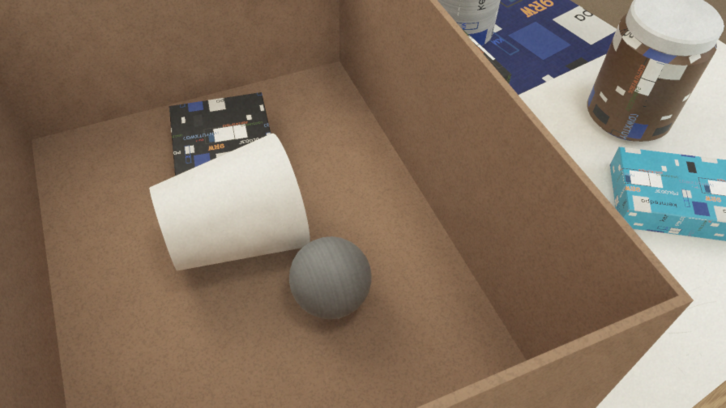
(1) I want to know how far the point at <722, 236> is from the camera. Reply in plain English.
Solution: Around 0.481 meters.
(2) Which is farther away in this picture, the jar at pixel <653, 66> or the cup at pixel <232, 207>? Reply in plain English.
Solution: The jar is the farther one.
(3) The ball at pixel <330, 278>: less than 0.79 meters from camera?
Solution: Yes
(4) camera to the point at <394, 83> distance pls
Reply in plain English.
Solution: It's 0.490 meters away.
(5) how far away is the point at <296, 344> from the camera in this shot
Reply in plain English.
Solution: Depth: 0.420 meters.
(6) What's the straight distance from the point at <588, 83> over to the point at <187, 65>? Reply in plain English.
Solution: It's about 0.384 meters.
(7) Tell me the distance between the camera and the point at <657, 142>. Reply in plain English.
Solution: Roughly 0.553 meters.
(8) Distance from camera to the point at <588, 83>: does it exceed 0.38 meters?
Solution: Yes
